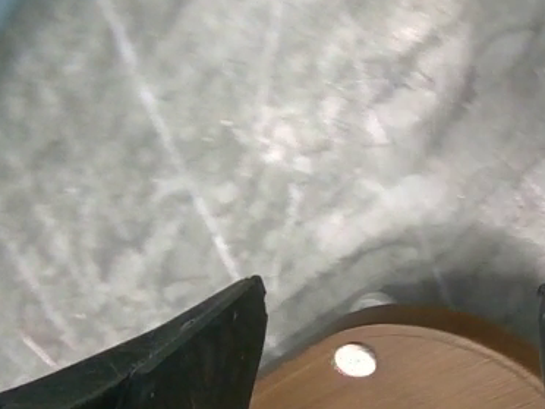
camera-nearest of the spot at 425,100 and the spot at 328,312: spot at 425,100
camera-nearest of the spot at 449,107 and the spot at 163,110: spot at 449,107
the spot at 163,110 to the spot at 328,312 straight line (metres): 0.086
